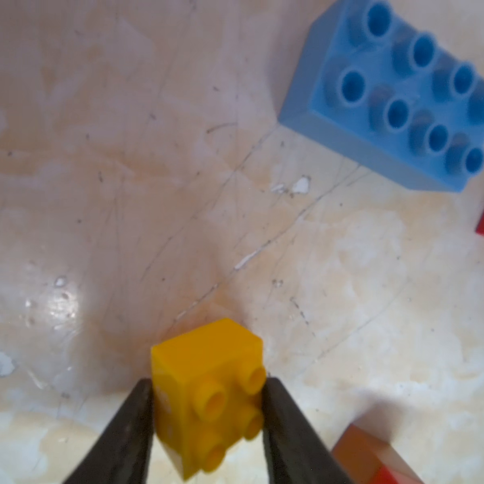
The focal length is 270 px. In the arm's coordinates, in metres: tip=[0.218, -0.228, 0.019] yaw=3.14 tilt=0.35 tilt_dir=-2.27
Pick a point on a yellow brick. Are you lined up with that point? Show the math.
Yellow brick: pixel (209, 375)
Going straight down, the gripper lands at: (207, 393)
Error right in the image ≈ -0.002 m
Error up in the image ≈ 0.015 m
Image right, in the arm's axes = (cos(yaw), sin(yaw)) = (cos(3.14), sin(3.14)) = (-1.000, 0.002)
Image up, in the arm's axes = (-sin(yaw), cos(yaw)) = (-0.002, -1.000)
Move = error right × image right + error up × image up = -0.002 × (-1.000, 0.002) + 0.015 × (-0.002, -1.000) = (0.002, -0.015) m
Goal = tip + move = (0.218, -0.228) + (0.002, -0.015) = (0.220, -0.243) m
Length of the move = √(0.002² + (-0.015)²) = 0.015 m
Lined up (within 0.02 m)? 0.015 < 0.02, so yes
